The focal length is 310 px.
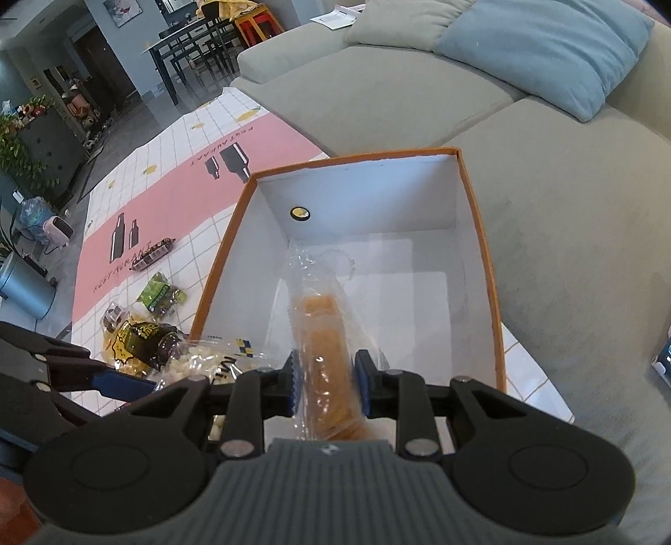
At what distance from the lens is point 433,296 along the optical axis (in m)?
0.314

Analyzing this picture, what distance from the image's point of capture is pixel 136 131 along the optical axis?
260.6 cm

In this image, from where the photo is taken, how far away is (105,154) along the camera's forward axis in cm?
262.3

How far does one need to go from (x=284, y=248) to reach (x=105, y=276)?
0.416 metres

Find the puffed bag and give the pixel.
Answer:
(201, 361)

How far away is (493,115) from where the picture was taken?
0.455 metres

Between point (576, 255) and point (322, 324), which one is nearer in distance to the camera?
point (322, 324)

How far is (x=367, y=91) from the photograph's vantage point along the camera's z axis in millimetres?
603

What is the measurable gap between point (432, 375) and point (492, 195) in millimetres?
252

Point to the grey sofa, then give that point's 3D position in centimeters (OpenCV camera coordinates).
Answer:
[566, 210], at (30.1, -9.4, 31.3)

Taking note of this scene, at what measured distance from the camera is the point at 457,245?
0.335 m

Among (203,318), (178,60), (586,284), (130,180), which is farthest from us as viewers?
(178,60)

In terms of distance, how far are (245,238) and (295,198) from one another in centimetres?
7.9

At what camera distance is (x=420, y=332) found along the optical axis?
0.981 feet

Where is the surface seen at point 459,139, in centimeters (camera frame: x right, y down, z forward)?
(21.0, -23.6, 44.7)

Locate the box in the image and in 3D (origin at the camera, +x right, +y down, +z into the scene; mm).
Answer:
[479,236], at (108, -34, 210)

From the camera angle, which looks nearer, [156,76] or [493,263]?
[493,263]

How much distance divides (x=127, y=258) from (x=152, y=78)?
472.5cm

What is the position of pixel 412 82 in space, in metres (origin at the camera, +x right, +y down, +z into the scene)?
(0.178, -0.442, 0.574)

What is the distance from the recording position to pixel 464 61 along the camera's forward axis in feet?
1.824
